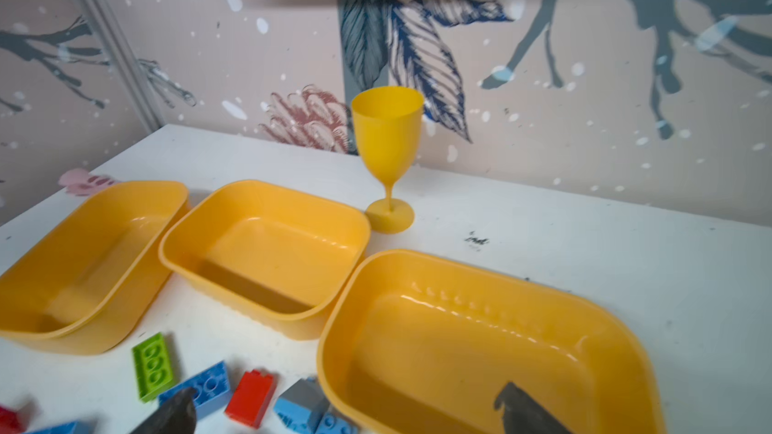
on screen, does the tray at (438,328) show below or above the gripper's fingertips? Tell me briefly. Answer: The tray at (438,328) appears above the gripper's fingertips in the camera image.
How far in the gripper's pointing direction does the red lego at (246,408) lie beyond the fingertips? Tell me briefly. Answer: 4.9in ahead.
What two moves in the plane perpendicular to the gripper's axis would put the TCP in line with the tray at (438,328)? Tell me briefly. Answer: Move 3.8in to the right and 6.0in down.
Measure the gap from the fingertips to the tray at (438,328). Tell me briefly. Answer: About 10.2in straight-line.
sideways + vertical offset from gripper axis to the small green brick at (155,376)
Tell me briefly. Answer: Move the gripper 8.0in to the left and 7.5in down.
